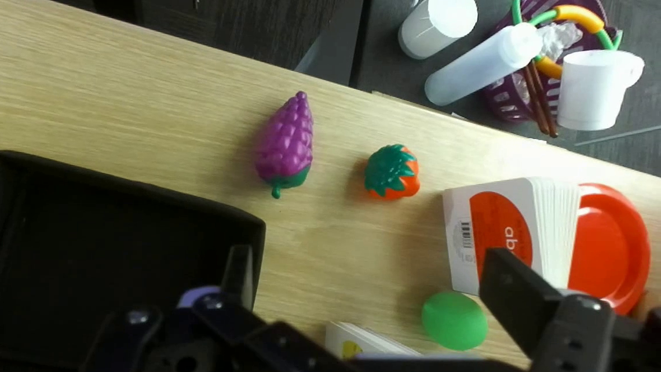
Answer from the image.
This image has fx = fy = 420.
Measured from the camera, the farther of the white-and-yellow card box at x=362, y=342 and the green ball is the green ball.
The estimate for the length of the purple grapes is 68mm.
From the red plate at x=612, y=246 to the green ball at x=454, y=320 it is 222mm.
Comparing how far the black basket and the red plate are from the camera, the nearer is the black basket.
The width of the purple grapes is 41mm.
